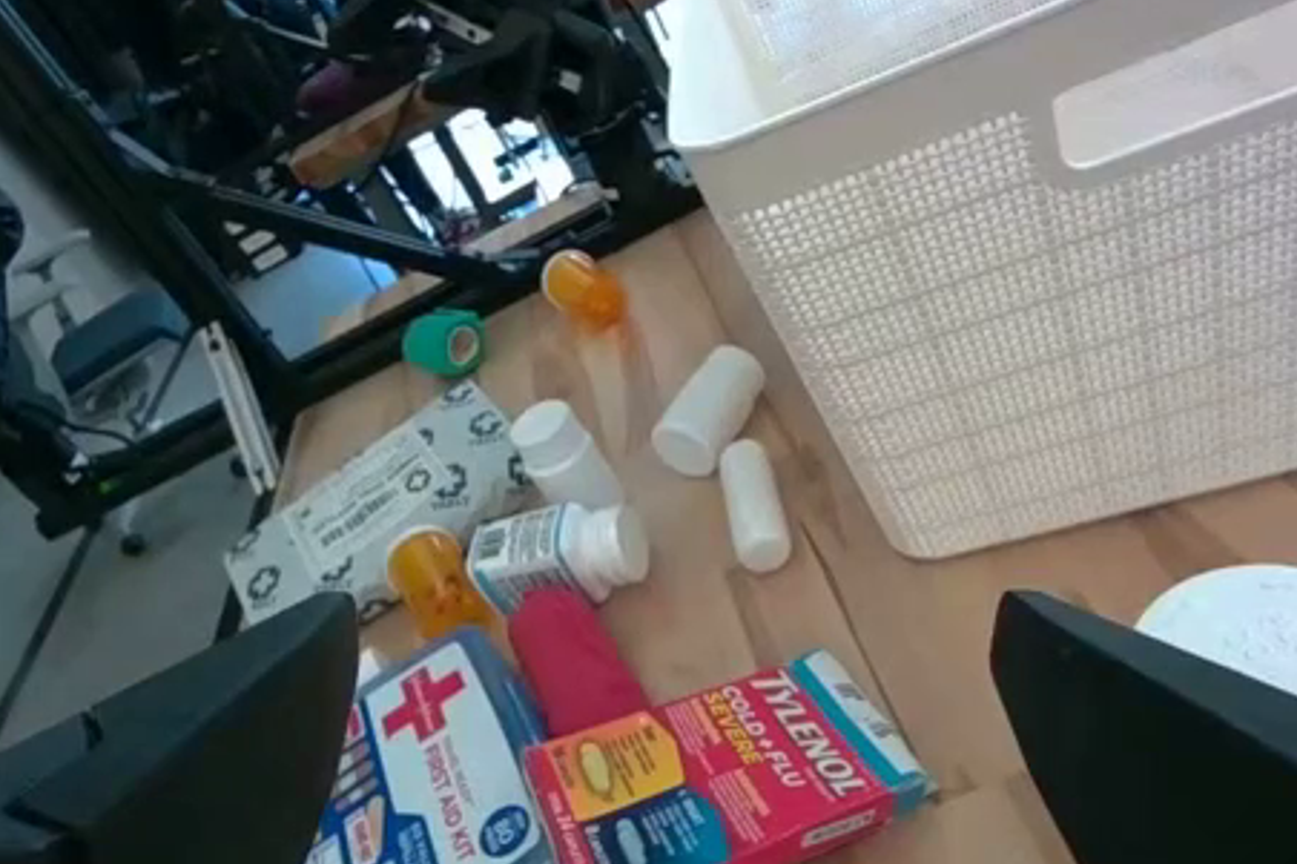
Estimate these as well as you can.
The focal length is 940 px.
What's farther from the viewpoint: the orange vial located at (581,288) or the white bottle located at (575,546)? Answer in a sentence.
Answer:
Ranking the orange vial located at (581,288) and the white bottle located at (575,546) by depth, the farther comes out as the orange vial.
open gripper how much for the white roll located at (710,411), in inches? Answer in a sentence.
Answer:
Side to side, the width of the white roll located at (710,411) is about 1.5 inches.
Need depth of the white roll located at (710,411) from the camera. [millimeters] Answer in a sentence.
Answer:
Along the camera's viewing axis, the white roll located at (710,411) is 505 millimeters out.
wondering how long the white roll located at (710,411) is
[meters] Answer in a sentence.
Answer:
The real-world length of the white roll located at (710,411) comes to approximately 0.078 meters.
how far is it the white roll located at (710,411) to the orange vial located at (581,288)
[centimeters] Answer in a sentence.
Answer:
The segment joining the white roll located at (710,411) and the orange vial located at (581,288) has a length of 21.6 centimeters.
